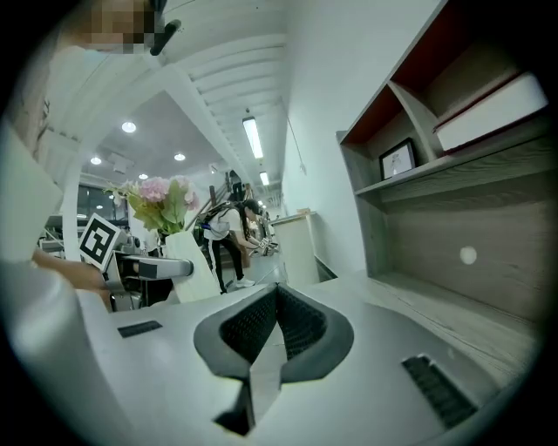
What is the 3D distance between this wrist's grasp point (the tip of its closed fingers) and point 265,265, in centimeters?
235.0

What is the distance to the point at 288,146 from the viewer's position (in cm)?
203.8

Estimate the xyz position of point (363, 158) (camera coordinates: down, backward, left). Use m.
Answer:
(-0.253, -0.446, -0.335)

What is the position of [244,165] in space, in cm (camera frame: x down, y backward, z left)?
(-155.1, -335.4, 94.0)

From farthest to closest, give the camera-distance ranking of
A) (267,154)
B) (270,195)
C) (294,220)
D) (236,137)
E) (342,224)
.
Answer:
(270,195)
(267,154)
(236,137)
(294,220)
(342,224)

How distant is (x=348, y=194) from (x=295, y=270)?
74.6 cm

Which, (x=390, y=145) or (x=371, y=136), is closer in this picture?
(x=390, y=145)

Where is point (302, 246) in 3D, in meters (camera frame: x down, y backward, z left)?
(0.201, -1.083, -0.191)

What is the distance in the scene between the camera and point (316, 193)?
132.5 cm

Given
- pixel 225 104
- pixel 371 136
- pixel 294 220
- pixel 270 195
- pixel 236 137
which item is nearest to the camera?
pixel 371 136

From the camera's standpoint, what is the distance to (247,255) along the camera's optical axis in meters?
2.475

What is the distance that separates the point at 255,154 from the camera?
245.6cm

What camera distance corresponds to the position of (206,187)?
12.949 ft

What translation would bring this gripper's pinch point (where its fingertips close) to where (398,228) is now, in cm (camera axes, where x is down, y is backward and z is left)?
(-2.9, -28.3, -44.9)

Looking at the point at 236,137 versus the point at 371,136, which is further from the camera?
the point at 236,137

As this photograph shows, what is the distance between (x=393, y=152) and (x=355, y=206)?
0.398 meters

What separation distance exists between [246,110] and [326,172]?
5.873 feet

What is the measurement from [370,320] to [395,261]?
307 mm

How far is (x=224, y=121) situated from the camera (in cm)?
180.6

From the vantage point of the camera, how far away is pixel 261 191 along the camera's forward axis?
3.925m

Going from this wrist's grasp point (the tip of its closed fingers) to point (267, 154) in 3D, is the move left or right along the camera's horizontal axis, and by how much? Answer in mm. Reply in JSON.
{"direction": "left", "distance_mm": 290}

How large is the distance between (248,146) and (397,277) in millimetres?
3135

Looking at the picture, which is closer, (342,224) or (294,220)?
(342,224)

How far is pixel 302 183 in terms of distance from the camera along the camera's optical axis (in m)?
1.782

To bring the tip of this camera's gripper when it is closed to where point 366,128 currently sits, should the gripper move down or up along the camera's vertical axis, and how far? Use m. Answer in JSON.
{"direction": "up", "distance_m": 0.378}

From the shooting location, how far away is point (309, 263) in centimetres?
108.9

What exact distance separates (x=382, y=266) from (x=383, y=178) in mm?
345
